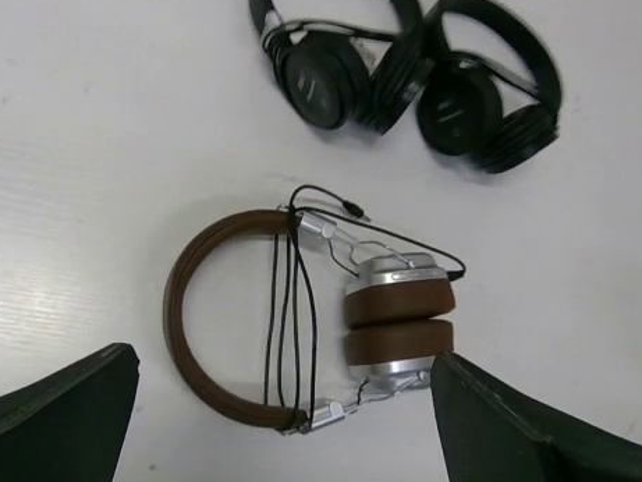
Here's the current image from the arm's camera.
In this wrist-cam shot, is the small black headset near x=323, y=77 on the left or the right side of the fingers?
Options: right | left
right
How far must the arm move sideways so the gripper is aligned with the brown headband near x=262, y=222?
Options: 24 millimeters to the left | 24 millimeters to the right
24 millimeters to the left
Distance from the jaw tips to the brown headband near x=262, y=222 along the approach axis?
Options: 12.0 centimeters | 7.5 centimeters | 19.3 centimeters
19.3 centimeters
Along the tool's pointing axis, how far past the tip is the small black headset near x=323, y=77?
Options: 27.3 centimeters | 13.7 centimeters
27.3 centimeters
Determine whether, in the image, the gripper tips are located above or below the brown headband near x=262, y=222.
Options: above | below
below
